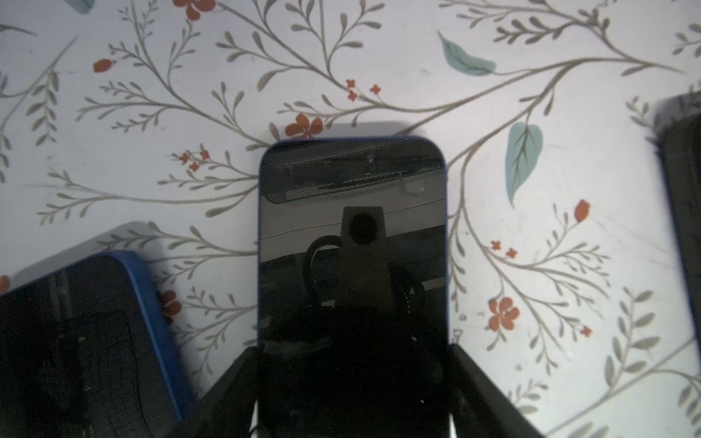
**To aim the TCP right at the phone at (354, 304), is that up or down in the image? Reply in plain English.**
Up.

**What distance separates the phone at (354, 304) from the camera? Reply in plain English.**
That's 8.7 centimetres.

